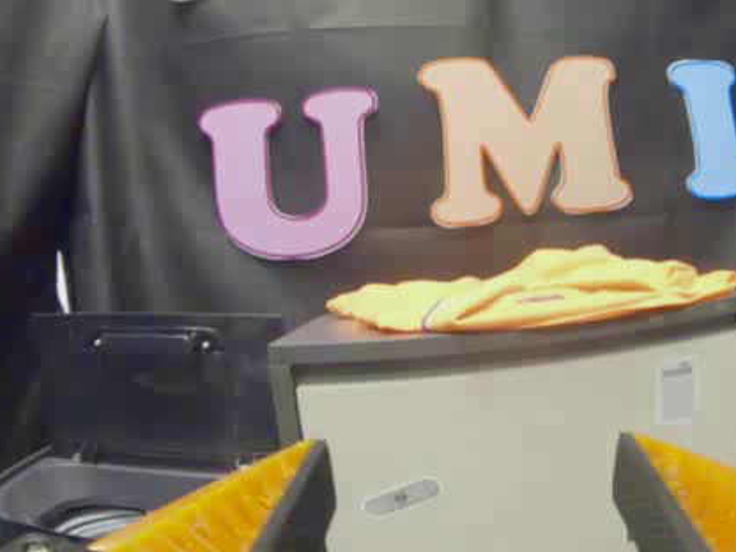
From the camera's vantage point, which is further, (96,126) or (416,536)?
(96,126)

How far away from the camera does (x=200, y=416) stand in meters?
0.683

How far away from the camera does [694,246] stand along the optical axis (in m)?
0.884

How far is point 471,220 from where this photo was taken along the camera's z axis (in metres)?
0.890

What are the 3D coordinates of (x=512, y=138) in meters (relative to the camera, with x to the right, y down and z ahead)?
(0.227, -0.251, 0.881)

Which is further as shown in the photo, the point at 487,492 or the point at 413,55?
the point at 413,55

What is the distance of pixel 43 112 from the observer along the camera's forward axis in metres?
0.801

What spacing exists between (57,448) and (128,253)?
15.78 inches

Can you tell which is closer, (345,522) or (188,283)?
(345,522)

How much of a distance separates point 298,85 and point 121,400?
2.049 feet

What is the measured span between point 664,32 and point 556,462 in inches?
36.42

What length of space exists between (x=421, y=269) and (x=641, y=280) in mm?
485

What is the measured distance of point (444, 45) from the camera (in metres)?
0.900

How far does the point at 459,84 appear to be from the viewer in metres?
0.886

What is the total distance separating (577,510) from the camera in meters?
0.402

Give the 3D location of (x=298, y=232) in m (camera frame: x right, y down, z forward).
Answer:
(-0.113, -0.077, 0.922)

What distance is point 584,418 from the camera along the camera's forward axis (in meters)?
0.400

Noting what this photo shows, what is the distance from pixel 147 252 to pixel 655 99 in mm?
930

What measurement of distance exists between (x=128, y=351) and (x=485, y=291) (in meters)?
0.464

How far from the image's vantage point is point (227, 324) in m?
0.685

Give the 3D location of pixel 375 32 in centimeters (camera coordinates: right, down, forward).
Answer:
(0.0, -46.9, 90.6)
